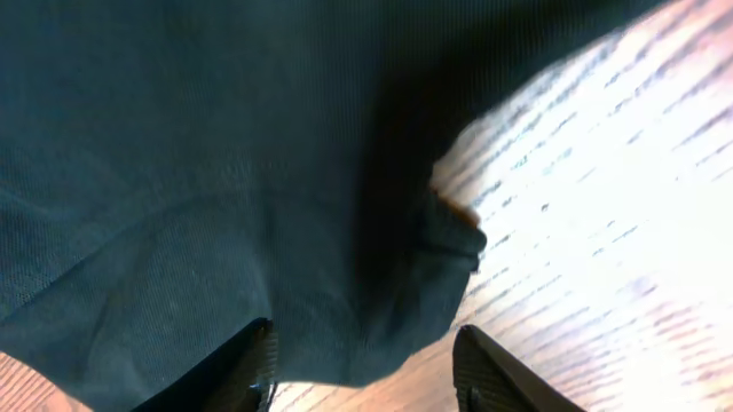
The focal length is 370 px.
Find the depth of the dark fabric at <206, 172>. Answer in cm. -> 11.3 centimeters
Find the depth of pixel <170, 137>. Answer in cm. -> 11.0 centimeters
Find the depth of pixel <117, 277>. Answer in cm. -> 13.7 centimeters
